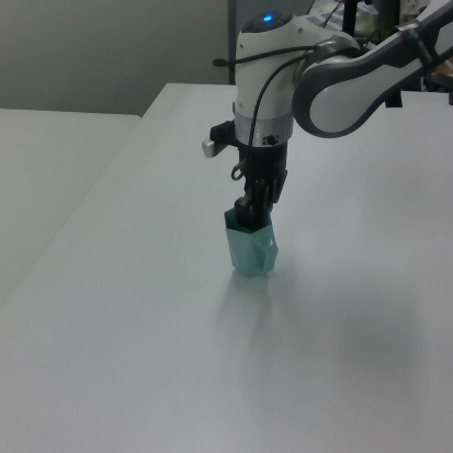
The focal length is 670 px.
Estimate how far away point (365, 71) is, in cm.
83.6
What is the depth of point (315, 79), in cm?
85.6
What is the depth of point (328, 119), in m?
0.864
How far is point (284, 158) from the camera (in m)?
1.042
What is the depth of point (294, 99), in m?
0.887
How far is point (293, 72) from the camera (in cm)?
95.0
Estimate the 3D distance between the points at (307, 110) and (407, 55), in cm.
13.2
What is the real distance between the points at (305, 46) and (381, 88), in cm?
13.4
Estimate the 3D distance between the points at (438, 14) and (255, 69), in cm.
23.6
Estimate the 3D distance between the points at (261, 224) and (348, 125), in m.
0.291
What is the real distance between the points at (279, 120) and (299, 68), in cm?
8.4
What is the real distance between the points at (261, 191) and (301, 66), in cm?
22.4
